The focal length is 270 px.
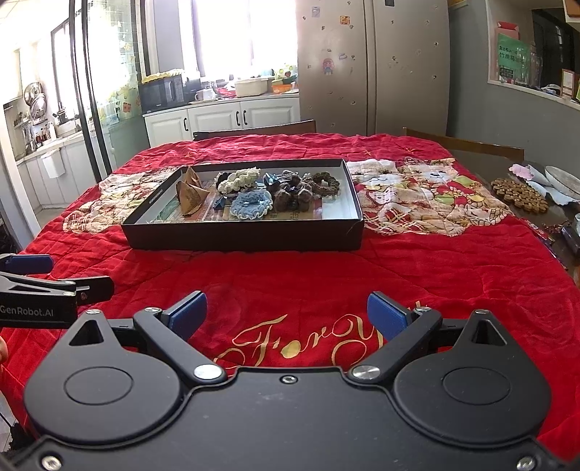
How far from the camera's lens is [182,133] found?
2.023 metres

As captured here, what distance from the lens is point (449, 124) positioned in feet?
4.677

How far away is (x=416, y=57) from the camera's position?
3.922 ft

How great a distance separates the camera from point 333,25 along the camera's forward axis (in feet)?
3.870

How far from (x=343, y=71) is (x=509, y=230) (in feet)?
4.415

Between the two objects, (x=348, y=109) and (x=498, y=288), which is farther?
(x=348, y=109)

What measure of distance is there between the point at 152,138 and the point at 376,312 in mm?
2466

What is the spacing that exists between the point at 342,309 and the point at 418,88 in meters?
1.552

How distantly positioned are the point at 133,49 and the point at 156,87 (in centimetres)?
58.1

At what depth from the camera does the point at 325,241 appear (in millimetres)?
312

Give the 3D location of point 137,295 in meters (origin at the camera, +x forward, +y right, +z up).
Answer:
(0.268, -0.172, -0.078)

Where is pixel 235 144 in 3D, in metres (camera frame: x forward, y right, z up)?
(0.733, -0.150, 0.238)

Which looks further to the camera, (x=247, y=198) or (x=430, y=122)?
(x=430, y=122)

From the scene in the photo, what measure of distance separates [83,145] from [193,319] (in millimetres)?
2788

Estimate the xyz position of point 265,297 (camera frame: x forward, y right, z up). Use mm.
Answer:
(263, -22, -69)

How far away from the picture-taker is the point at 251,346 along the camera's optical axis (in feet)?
0.700

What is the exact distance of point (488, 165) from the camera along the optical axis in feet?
1.949

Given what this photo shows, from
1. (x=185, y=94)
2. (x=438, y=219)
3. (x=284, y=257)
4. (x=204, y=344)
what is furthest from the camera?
(x=185, y=94)

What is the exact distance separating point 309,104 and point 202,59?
4.640 feet

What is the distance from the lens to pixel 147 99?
6.325 feet

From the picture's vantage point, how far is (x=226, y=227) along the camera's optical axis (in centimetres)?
31.2

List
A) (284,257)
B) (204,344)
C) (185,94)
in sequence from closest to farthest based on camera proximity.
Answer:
(204,344) < (284,257) < (185,94)

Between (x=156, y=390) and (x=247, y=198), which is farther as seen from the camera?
(x=247, y=198)
